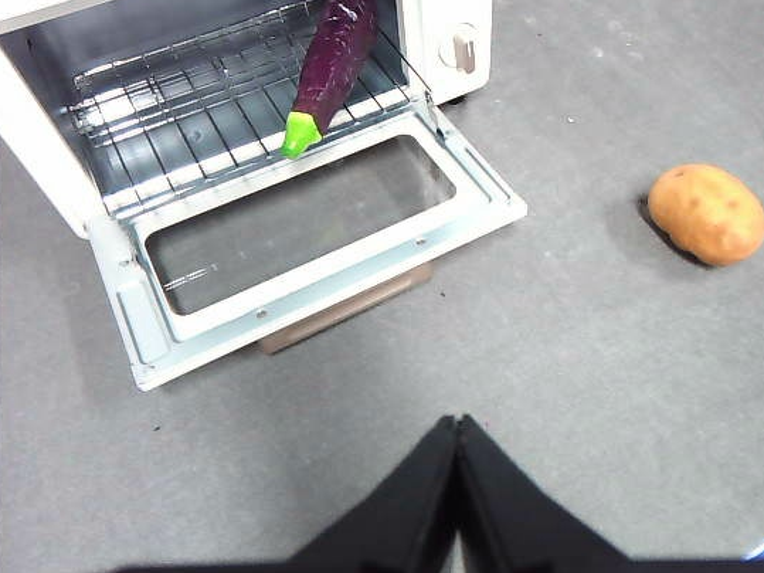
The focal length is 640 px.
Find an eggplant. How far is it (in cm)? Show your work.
Position in the image: (333, 63)
Opposite edges: (303, 63), (354, 83)
Size in the image = √((354 − 303)² + (83 − 63)²) = 55 px
Actual size ≈ 4.0 cm
Distance = focal length × actual size ÷ size in the image = 640 × 4.0 ÷ 55 = 46.5 cm
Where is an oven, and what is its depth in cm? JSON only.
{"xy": [461, 23], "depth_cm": 51.6}
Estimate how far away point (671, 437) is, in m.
0.427
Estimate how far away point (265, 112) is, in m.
0.562
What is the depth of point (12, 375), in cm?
46.3
